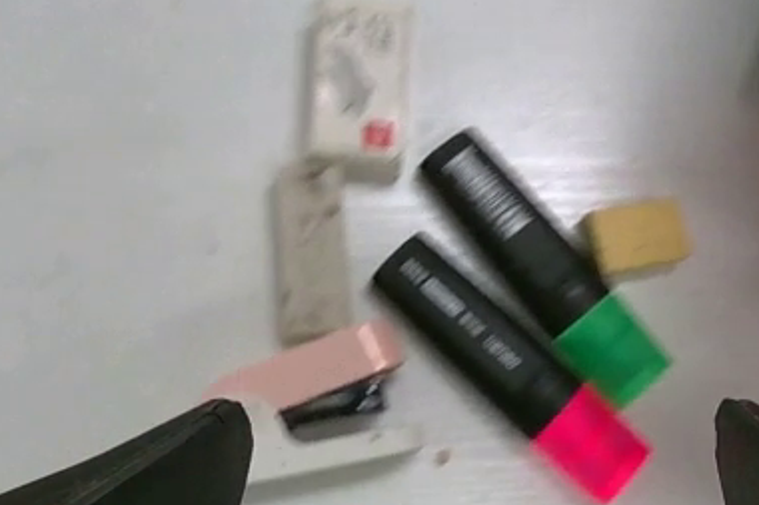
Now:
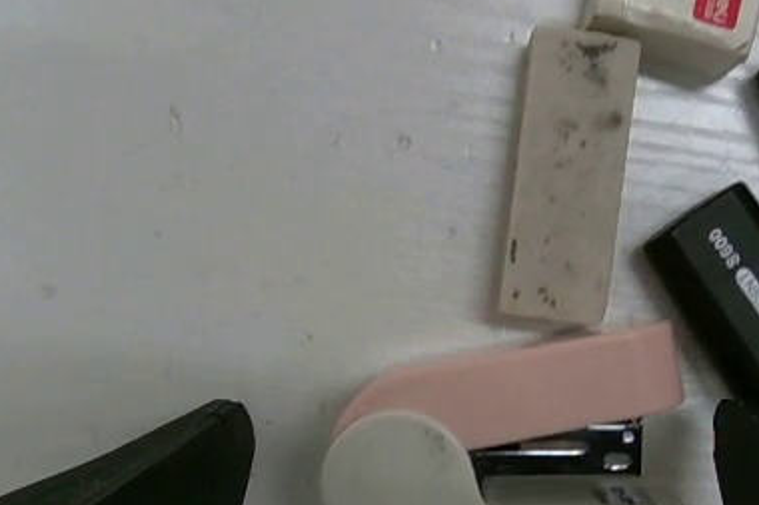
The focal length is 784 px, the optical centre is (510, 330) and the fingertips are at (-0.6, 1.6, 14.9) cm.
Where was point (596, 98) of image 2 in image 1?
[319, 202]
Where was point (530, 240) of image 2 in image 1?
[296, 289]
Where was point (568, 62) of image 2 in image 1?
[298, 184]
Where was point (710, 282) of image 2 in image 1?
[406, 292]
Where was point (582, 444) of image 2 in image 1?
[348, 396]
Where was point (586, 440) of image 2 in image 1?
[350, 393]
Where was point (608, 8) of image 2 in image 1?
[311, 152]
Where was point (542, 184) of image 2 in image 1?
[297, 256]
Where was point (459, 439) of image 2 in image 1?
[272, 406]
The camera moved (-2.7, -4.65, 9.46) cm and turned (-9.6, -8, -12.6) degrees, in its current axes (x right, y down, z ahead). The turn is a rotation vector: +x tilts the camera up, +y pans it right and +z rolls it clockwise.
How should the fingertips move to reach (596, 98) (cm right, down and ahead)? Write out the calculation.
Match in image 1: (319, 202)
Lens distortion: small
With the camera's turn undone = (319, 202) rotated by (9.6, 8, 12.6) degrees = (473, 39)
Disparity in x = 473 − 596 = -123 px
Pixels from centre = 473 − 510 = -37 px
Depth = (focal length × move right − pixels from centre × move ahead) ÷ disparity = (784 × (-2.7) − (-37) × 9.46) ÷ (-123) = (-2116.8 − (-350.02)) ÷ (-123) = -1766.78 ÷ (-123) = 14.4 cm
Right of the camera = (x − centre x) × depth ÷ focal length = (596 − 510) × 14.4 ÷ 784 = 1.6 cm
Down from the camera = (y − centre y) × depth ÷ focal length = (98 − 330) × 14.4 ÷ 784 = -4.3 cm
From the fingertips = (right, down, depth) − fingertips = (1.6, -4.3, 14.4) − (-0.6, 1.6, 14.9) = (2.2, -5.9, -0.5) cm
Would the fingertips close on that exact spot? no
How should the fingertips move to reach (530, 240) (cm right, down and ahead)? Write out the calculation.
Match in image 1: (296, 289)
Lens distortion: small
With the camera's turn undone = (296, 289) rotated by (9.6, 8, 12.6) degrees = (434, 124)
Disparity in y = 124 − 240 = -116 px
Pixels from centre = 124 − 330 = -206 px
Depth = (focal length × move down − pixels from centre × move ahead) ÷ disparity = (784 × (-4.65) − (-206) × 9.46) ÷ (-116) = (-3645.6 − (-1948.76)) ÷ (-116) = -1696.84 ÷ (-116) = 14.6 cm
Right of the camera = (x − centre x) × depth ÷ focal length = (530 − 510) × 14.6 ÷ 784 = 0.4 cm
Down from the camera = (y − centre y) × depth ÷ focal length = (240 − 330) × 14.6 ÷ 784 = -1.7 cm
From the fingertips = (right, down, depth) − fingertips = (0.4, -1.7, 14.6) − (-0.6, 1.6, 14.9) = (1.0, -3.3, -0.3) cm
Would the fingertips close on that exact spot? no
